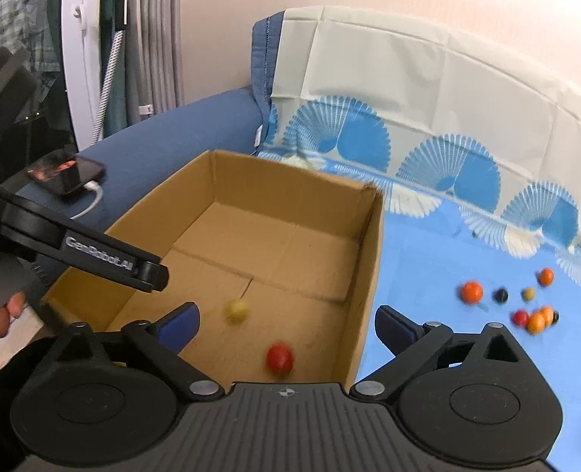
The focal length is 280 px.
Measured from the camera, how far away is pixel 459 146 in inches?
21.36

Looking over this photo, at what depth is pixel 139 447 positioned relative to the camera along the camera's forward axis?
0.111 ft

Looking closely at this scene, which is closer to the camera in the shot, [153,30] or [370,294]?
[370,294]

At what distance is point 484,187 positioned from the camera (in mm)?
556

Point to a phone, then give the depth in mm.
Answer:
[67,174], 282 mm

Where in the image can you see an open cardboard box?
(369, 260)

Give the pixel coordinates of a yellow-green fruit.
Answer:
(236, 309)

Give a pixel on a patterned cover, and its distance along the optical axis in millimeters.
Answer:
[441,121], 536 millimeters

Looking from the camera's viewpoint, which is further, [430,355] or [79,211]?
[79,211]

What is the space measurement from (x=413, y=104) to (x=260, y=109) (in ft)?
1.211

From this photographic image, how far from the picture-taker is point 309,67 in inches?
22.83

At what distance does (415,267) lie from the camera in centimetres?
44.3

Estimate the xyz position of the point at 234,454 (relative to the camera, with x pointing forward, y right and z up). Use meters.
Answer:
(0.037, -0.010, -0.037)

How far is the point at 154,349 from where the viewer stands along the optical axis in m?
0.071

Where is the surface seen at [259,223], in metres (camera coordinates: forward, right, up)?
(0.454, -0.050, 0.020)

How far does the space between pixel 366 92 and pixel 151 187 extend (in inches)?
19.54

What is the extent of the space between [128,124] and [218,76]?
362 millimetres

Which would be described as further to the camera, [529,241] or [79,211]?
[529,241]

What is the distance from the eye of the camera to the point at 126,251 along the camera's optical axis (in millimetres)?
137

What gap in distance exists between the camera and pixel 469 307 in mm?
376

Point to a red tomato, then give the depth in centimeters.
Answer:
(279, 358), 26.8 centimeters

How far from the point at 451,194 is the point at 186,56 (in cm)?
101.5
